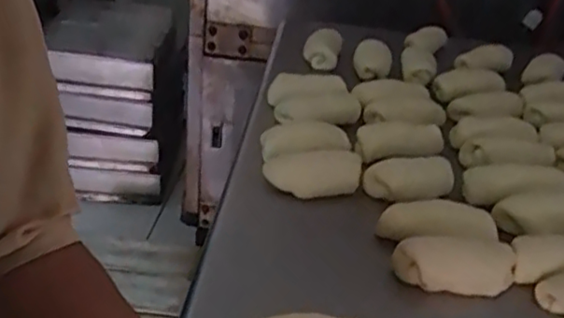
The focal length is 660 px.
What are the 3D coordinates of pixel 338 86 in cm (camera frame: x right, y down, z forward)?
(8.2, -10.5, 95.8)

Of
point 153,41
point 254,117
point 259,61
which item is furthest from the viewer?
point 153,41

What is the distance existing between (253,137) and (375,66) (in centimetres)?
27.6

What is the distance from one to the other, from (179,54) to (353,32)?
4.665 ft

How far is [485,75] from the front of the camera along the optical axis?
1.05 meters

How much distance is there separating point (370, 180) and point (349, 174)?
25 millimetres

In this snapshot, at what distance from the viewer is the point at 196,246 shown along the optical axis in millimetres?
2087

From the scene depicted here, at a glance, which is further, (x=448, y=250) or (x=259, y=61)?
(x=259, y=61)

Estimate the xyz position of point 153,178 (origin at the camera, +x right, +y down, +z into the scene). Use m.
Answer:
(-0.428, 0.064, 2.219)

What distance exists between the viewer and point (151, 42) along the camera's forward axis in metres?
2.16

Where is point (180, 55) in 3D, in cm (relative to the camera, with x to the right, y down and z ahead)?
(-37.9, -38.6, 248.2)

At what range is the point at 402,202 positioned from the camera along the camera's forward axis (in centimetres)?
71.9

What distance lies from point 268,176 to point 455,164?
0.768 feet

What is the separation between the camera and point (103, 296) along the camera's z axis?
36.1 centimetres

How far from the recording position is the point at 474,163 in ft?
2.69

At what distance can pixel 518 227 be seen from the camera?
709 mm

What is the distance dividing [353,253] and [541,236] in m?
0.19

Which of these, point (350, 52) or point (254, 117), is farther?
point (350, 52)

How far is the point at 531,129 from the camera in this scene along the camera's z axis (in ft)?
2.98

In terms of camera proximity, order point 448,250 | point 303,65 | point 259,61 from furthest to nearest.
point 259,61 → point 303,65 → point 448,250

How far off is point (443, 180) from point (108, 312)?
1.621 ft

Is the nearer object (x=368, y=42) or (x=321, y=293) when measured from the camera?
(x=321, y=293)

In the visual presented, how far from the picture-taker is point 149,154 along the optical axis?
7.273 ft
